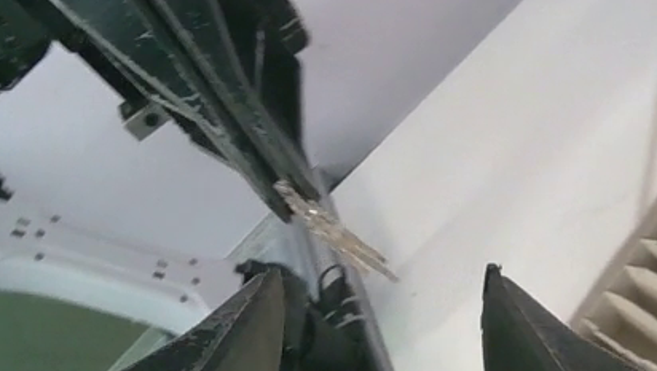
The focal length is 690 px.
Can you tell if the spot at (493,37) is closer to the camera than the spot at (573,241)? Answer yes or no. no
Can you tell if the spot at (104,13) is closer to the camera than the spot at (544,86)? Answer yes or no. yes
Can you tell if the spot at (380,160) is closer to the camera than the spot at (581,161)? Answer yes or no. no
